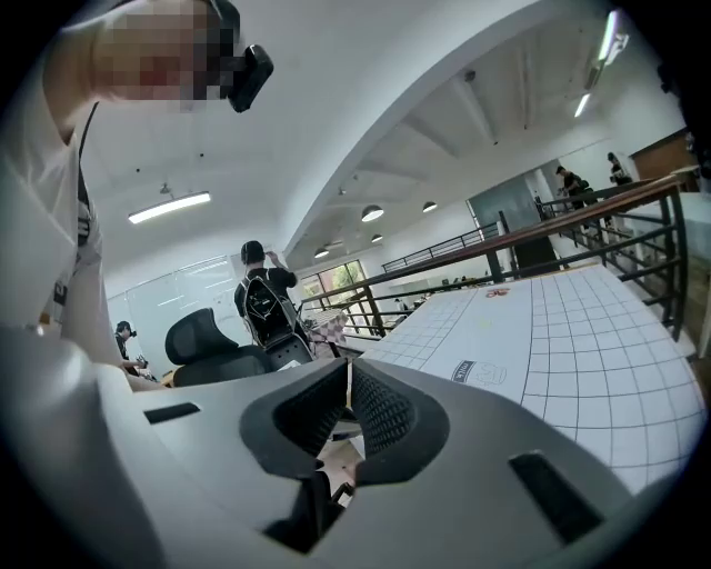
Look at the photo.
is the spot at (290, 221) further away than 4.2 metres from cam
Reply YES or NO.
NO
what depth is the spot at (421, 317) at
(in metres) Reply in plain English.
From the viewpoint of this photo, the spot at (421, 317) is 0.85 metres away.
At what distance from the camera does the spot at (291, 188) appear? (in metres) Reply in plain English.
The spot at (291, 188) is at a depth of 2.38 metres.
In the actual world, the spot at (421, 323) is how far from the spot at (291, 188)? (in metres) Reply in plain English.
The spot at (421, 323) and the spot at (291, 188) sit about 2.64 metres from each other.
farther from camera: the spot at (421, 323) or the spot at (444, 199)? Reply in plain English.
Out of the spot at (421, 323) and the spot at (444, 199), the one further from the camera is the spot at (444, 199).
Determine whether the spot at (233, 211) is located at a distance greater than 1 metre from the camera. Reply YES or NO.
YES
